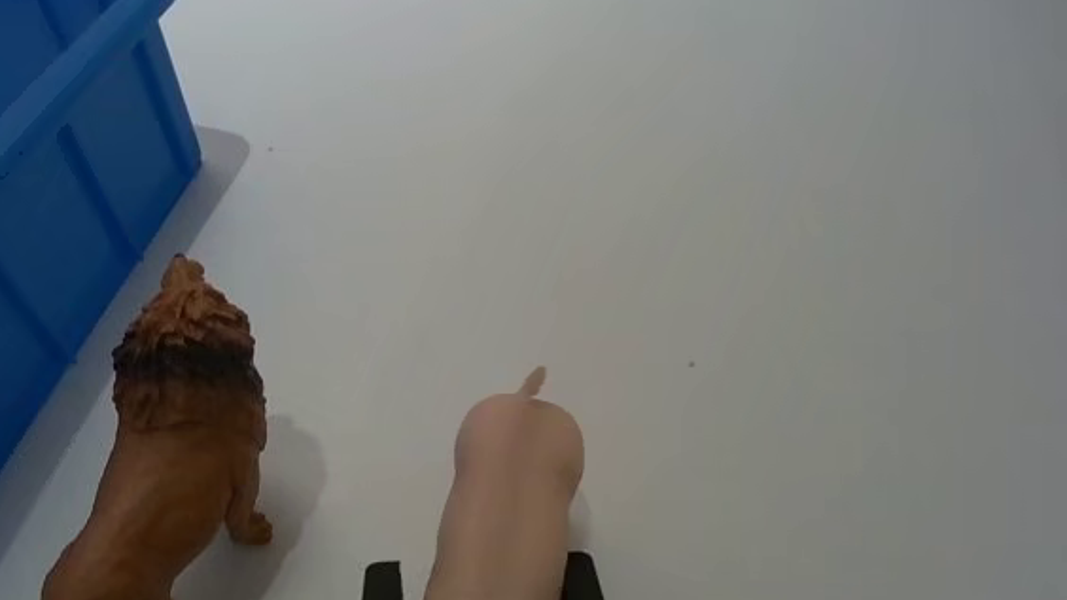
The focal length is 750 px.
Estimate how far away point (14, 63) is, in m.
0.276
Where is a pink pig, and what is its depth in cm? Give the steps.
Pixel: (507, 491)
Endpoints: (437, 541), (562, 578)
Apparent size = √((562 - 437)² + (578 - 541)²) = 130 px
True size ≈ 2.8 cm
Distance from the camera = focal length × true size / apparent size = 750 × 2.8 / 130 = 16.2 cm
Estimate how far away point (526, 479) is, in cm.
16.7
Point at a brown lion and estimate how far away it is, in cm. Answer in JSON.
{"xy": [167, 510], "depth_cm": 15.4}
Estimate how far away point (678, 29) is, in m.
0.338
